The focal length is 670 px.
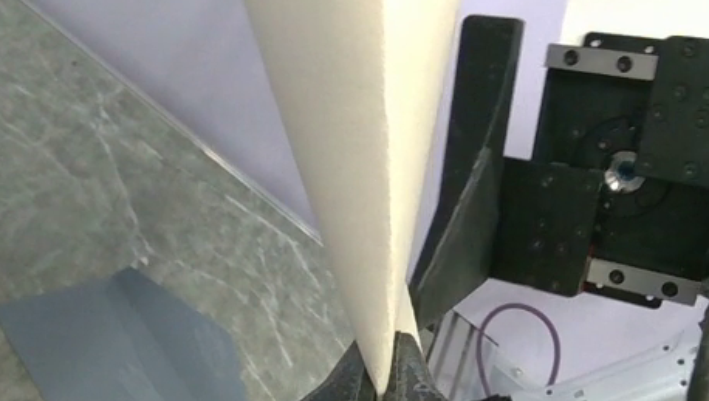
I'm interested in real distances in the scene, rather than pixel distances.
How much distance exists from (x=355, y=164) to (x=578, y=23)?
186 mm

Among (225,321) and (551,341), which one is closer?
(225,321)

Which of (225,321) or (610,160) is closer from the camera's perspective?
(610,160)

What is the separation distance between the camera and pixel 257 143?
880 mm

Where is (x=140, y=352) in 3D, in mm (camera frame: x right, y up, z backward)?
(-189, -136, -601)

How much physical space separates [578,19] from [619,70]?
3.0 centimetres

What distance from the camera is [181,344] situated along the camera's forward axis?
0.63 metres

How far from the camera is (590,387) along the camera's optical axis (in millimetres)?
553

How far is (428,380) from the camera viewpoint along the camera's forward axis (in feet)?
0.35

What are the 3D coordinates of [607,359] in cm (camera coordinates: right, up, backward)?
(34.0, -21.3, -85.5)

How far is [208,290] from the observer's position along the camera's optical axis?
0.69 m

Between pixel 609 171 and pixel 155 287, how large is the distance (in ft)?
1.67

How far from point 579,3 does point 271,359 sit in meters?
0.51

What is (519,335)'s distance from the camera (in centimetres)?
89.3

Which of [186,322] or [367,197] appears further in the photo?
[186,322]

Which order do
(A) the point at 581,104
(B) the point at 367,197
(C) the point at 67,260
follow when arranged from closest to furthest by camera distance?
(B) the point at 367,197
(A) the point at 581,104
(C) the point at 67,260

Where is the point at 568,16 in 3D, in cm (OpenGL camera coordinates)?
(8.4, 7.2, -26.1)

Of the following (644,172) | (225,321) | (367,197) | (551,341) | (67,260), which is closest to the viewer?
(367,197)

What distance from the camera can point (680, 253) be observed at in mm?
244

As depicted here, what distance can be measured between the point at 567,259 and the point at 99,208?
55.0 centimetres

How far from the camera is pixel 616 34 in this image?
24.6 cm

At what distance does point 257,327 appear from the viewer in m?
0.70

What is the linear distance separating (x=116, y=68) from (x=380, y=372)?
0.87 metres
